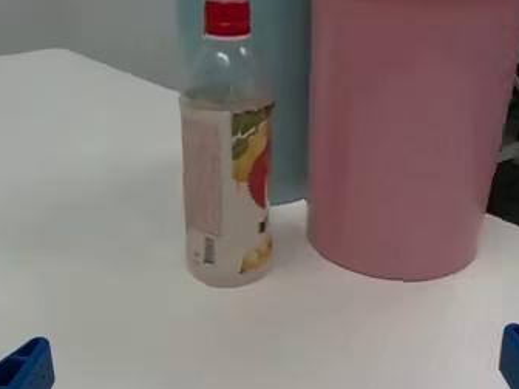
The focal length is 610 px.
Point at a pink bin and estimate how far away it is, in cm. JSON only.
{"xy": [410, 91], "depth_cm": 40.5}
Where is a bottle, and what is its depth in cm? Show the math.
Pixel: (226, 108)
Edge pixels: (183, 142), (269, 142)
Apparent size = 269 − 183 = 86 px
Physical size ≈ 6.0 cm
Distance from the camera = focal length × physical size / apparent size = 610 × 6.0 / 86 = 42.6 cm
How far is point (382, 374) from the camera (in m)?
0.381
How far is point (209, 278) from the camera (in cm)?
45.8
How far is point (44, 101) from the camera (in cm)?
82.6
